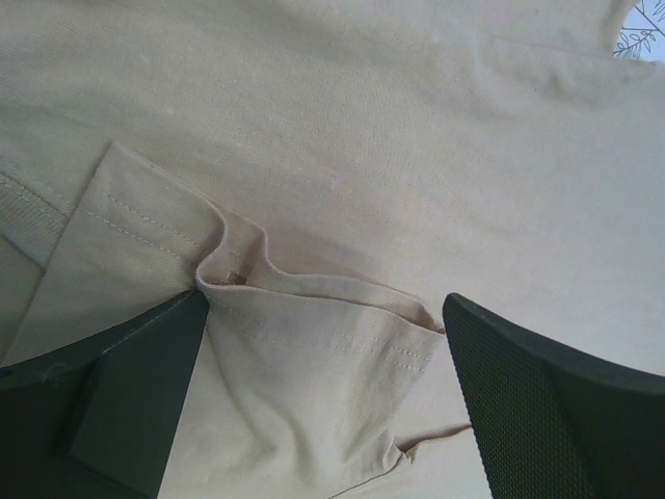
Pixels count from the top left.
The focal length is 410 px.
The picture puts the cloth seen at (426, 150) at a depth of 174 millimeters.
The side offset from the fingertips to the cloth seen at (426, 150) works out to 45 millimeters right.
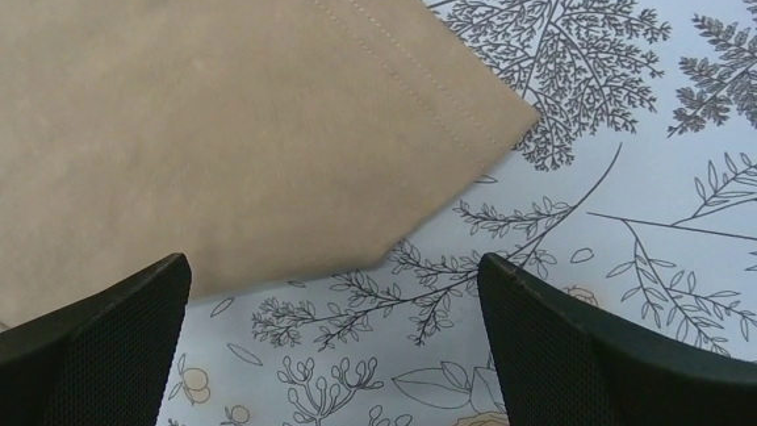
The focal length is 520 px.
The picture puts the tan cloth seen at (166, 66) at a depth of 169 millimeters.
The side offset from the fingertips to the tan cloth seen at (166, 66) works out to 55 millimeters left.
